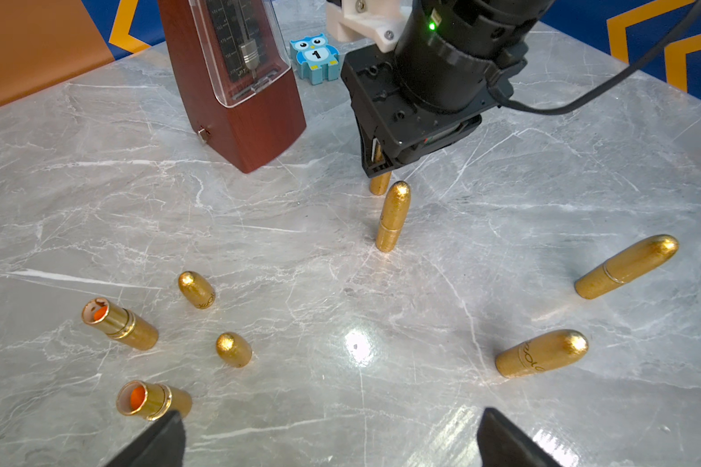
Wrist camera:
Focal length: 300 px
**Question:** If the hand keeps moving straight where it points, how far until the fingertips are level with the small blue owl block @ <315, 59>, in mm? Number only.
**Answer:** 370

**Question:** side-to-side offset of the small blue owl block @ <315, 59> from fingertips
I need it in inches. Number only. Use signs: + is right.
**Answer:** -0.9

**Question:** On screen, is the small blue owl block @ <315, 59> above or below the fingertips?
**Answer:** above

